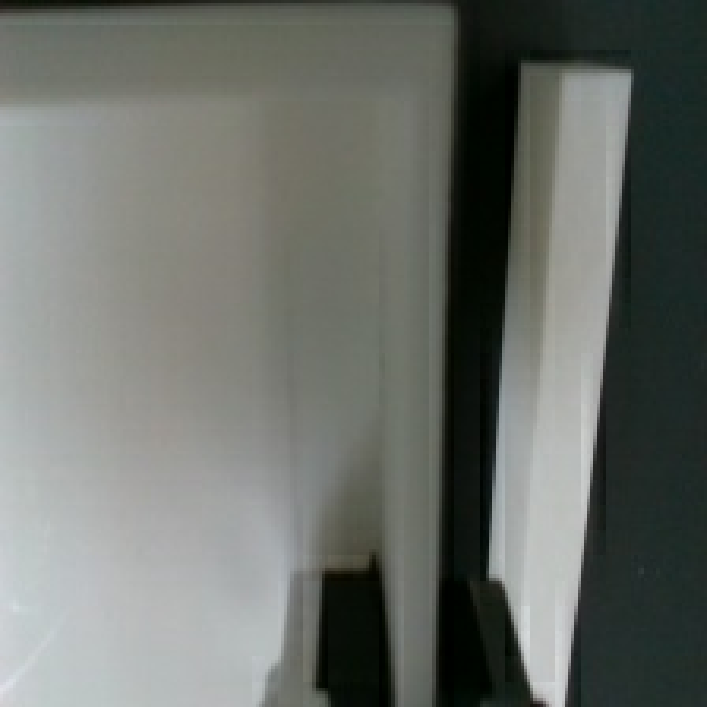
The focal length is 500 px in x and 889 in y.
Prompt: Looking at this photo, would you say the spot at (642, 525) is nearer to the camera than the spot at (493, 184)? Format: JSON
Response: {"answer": false}

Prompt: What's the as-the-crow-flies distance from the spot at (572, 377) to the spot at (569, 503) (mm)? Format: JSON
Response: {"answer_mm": 25}

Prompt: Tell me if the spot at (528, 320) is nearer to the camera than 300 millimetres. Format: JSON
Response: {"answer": true}

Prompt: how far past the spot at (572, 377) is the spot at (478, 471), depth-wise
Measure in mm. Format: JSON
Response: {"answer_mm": 26}

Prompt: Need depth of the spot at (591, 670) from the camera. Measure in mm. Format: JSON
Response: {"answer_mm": 215}

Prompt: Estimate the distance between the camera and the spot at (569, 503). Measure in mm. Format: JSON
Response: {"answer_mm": 161}

